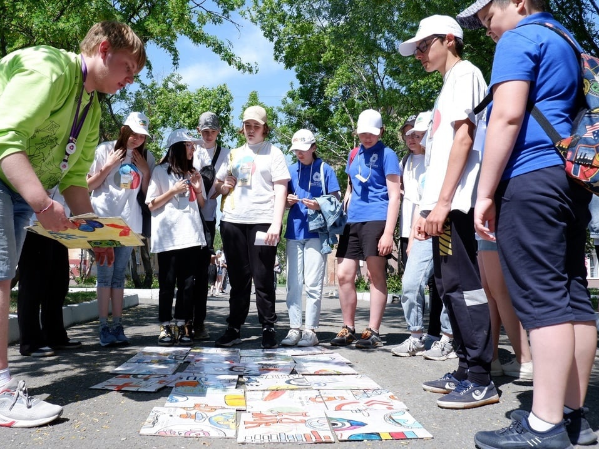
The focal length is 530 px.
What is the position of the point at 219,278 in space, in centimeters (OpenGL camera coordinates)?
(-396, -267, -2608)

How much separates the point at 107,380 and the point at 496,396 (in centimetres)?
231

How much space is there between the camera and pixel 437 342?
4.53 m

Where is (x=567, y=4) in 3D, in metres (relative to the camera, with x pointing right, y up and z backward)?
(4.36, 3.59, -8.89)

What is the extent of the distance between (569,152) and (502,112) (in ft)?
1.04

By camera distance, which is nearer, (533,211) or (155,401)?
(533,211)

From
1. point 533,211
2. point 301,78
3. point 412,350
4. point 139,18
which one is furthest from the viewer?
point 301,78

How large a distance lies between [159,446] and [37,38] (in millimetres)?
7871

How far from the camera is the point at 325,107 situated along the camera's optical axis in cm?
2318

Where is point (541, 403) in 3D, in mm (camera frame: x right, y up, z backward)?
(963, -714, -2171)

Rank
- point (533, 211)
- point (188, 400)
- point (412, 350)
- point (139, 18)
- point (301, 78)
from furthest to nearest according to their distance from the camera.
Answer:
point (301, 78), point (139, 18), point (412, 350), point (188, 400), point (533, 211)

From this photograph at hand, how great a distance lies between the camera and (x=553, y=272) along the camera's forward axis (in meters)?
2.24

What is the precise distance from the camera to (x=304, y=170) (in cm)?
552

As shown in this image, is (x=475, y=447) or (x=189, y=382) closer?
(x=475, y=447)

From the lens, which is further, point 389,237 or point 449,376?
point 389,237

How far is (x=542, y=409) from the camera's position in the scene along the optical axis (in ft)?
7.10

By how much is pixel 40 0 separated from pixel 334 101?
1549cm

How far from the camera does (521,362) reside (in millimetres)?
3594

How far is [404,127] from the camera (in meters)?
5.43

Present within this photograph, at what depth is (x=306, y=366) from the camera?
12.6 feet

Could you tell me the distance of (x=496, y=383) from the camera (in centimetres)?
353

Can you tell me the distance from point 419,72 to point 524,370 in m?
9.07

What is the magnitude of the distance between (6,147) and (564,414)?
274cm
